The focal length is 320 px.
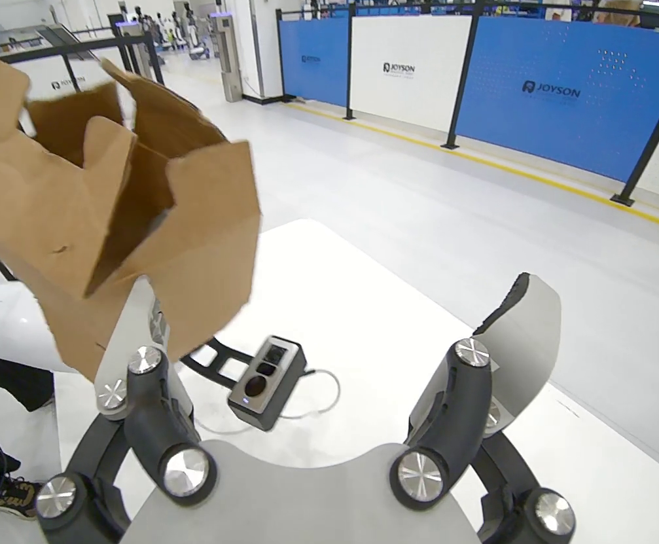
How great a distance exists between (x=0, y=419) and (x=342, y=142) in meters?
3.04

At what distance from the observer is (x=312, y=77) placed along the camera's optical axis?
12.462 feet

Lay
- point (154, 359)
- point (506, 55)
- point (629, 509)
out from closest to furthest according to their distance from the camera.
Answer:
point (154, 359) < point (629, 509) < point (506, 55)

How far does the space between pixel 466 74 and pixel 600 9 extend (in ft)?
3.22

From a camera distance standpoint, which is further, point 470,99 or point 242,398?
point 470,99

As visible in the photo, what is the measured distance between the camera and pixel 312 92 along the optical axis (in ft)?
12.83

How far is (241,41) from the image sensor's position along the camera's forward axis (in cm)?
384.7

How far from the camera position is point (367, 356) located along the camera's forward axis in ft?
1.60

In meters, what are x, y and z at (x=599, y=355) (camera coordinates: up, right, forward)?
(-0.344, 1.087, 1.279)

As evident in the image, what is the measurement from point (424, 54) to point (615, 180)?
191.5cm

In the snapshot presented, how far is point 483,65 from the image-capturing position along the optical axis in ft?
8.36

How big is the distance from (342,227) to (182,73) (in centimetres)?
449.4

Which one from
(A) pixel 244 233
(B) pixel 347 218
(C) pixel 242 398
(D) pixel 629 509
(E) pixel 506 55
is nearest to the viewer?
(A) pixel 244 233

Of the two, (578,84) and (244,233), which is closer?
(244,233)

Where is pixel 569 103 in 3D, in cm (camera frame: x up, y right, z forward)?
(124.0, 177.0, 226.7)

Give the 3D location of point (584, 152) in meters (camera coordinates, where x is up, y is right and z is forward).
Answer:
(0.895, 1.927, 2.356)

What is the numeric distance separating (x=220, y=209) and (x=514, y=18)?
10.369 feet

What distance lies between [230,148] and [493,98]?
3.19 meters

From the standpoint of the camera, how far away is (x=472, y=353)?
0.257 ft

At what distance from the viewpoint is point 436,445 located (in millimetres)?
63

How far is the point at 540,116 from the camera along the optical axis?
245.0 cm

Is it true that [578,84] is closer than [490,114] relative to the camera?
Yes

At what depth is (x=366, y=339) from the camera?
0.51m
